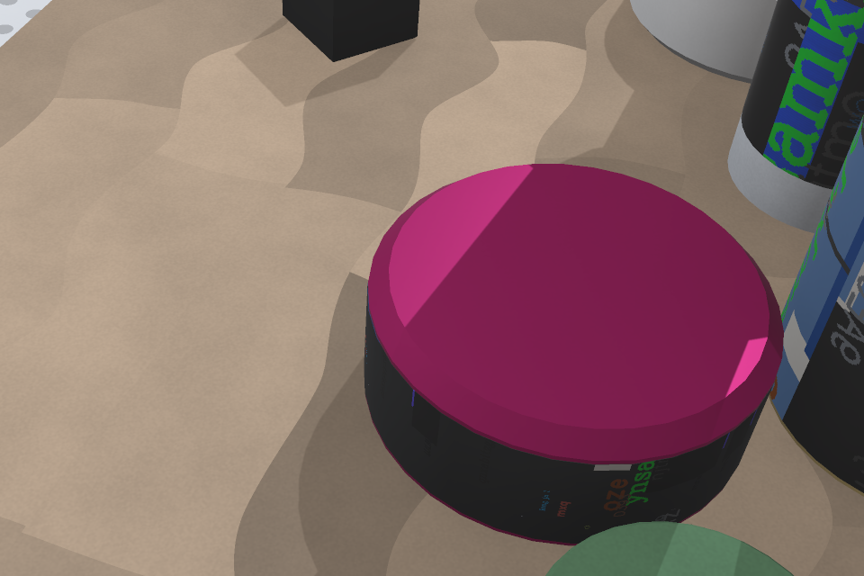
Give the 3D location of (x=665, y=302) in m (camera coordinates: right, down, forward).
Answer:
(0.047, 0.003, 0.221)

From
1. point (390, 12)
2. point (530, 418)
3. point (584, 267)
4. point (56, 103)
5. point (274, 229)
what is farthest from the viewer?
point (390, 12)

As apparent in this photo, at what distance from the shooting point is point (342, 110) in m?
0.32

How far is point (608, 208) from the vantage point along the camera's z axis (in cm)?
24.1

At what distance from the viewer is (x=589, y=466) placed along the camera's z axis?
0.647ft

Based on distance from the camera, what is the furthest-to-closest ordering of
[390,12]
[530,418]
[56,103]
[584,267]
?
[390,12], [56,103], [584,267], [530,418]

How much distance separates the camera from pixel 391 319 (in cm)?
21.4

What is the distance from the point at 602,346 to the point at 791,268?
0.10 m

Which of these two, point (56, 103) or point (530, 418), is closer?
point (530, 418)

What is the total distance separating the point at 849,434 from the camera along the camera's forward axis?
0.732 ft

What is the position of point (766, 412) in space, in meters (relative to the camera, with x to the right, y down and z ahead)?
(0.075, 0.028, 0.249)

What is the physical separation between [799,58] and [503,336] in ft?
0.39

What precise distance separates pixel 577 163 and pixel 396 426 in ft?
0.40

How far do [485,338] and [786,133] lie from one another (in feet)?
0.39

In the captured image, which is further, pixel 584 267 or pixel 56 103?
pixel 56 103

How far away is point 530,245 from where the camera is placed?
231mm

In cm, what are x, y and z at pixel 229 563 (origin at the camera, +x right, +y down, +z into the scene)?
(-3.9, 5.3, 21.1)

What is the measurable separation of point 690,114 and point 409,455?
6.44 inches

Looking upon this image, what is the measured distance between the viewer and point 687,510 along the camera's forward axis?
218 millimetres

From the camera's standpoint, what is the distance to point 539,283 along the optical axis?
0.729 ft

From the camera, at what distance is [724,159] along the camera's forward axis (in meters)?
0.32

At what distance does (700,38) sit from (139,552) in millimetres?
229
